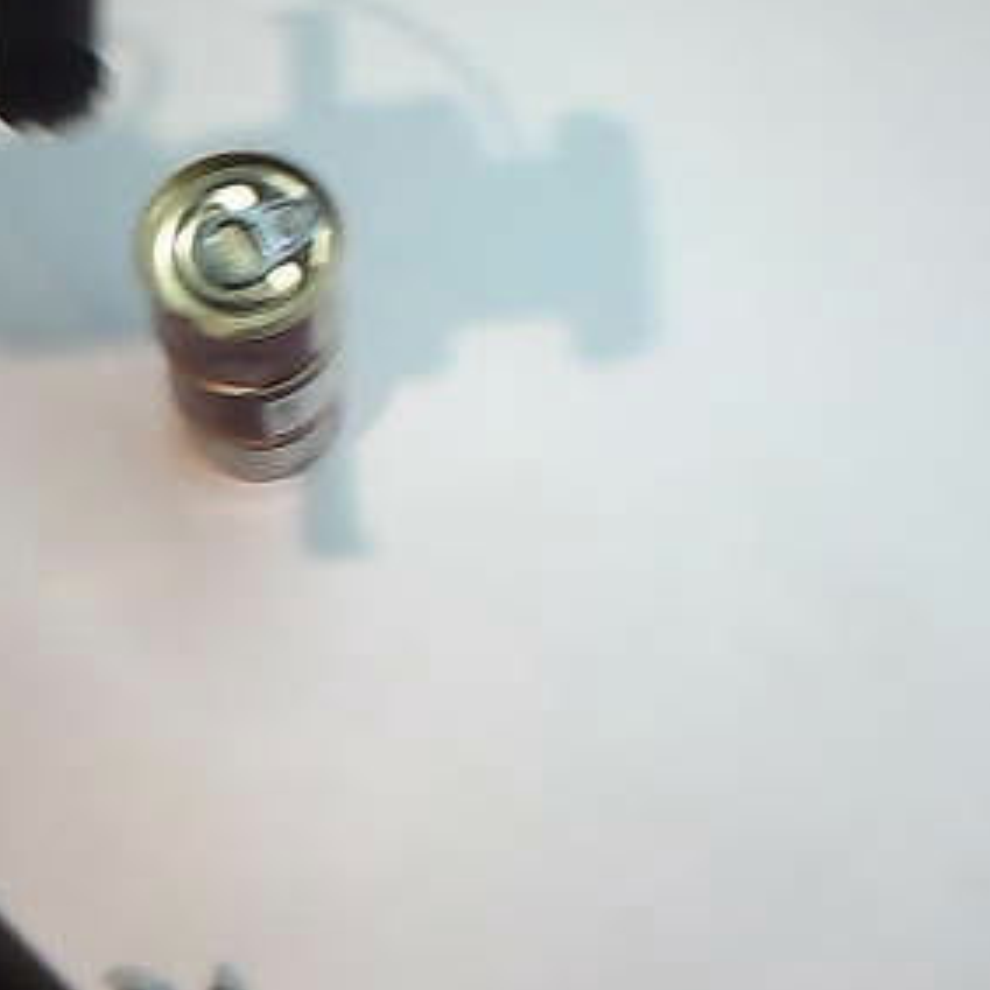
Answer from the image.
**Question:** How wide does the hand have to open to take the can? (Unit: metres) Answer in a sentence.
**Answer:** The width of the can is 0.048 meters.

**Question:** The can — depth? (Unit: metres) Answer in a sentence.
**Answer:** Seen from the camera, the can lies at a depth of 0.412 meters.

